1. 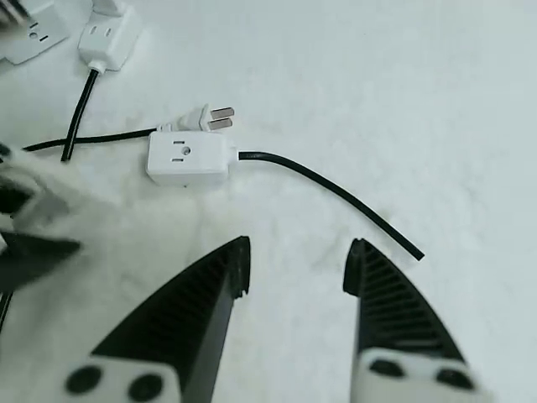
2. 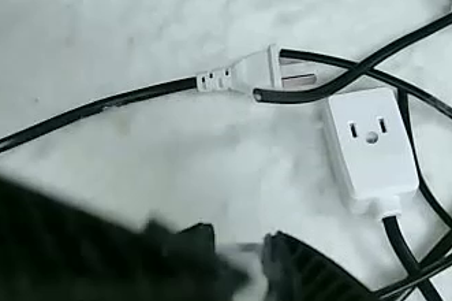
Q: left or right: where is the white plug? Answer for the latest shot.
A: Right.
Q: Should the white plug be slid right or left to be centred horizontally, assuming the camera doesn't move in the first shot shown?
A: Right.
